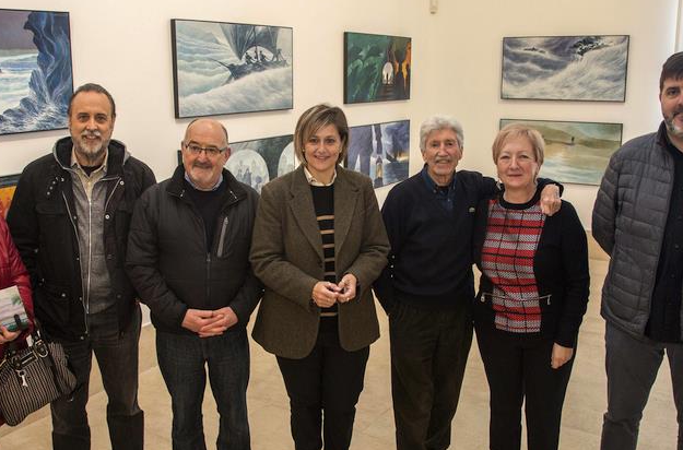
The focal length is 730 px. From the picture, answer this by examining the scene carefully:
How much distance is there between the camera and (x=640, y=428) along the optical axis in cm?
467

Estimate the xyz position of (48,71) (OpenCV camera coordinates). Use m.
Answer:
(-1.77, -0.93, 4.40)

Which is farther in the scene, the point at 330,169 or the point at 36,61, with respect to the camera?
the point at 36,61

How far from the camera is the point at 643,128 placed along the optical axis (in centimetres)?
855

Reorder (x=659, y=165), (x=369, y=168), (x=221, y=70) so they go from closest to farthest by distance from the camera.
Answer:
(x=659, y=165) < (x=221, y=70) < (x=369, y=168)

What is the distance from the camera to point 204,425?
464 centimetres

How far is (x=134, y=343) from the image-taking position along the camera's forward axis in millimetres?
3634

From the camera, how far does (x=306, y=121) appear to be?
327 centimetres

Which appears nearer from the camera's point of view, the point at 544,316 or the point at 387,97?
the point at 544,316

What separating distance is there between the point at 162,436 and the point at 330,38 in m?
4.23

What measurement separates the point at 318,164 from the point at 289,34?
3.50 m

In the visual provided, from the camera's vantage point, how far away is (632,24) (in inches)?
333

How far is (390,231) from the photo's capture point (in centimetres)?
347

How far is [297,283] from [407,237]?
59 centimetres

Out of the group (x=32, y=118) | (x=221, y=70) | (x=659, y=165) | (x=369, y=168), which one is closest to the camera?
(x=659, y=165)

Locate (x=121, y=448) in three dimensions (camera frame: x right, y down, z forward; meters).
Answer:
(-1.16, 1.17, 3.76)

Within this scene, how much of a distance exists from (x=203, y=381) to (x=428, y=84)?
652 cm

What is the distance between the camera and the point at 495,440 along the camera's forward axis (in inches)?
144

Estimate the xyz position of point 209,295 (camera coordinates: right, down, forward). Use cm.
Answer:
(-61, 32, 332)

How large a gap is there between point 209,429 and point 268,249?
5.97 feet

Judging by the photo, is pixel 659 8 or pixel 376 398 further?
pixel 659 8

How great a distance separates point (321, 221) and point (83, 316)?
1189mm

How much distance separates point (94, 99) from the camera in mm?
3256
